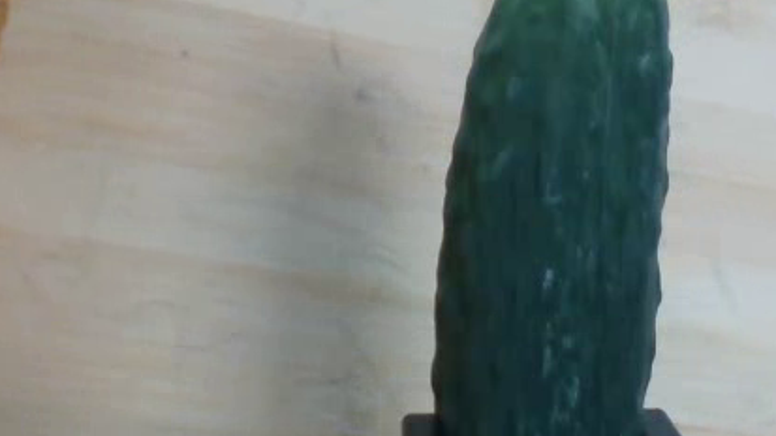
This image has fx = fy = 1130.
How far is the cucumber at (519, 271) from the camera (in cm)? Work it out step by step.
Actual span ≈ 3.4 cm
Edge pixels: (437, 269), (661, 276)
Span in the image = √((661 − 437)² + (276 − 269)²) = 224 px
Depth = focal length × actual span / span in the image = 1130 × 3.4 / 224 = 17.2 cm
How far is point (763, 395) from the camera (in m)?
0.30
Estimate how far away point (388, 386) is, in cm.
27.9
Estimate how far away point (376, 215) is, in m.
0.29
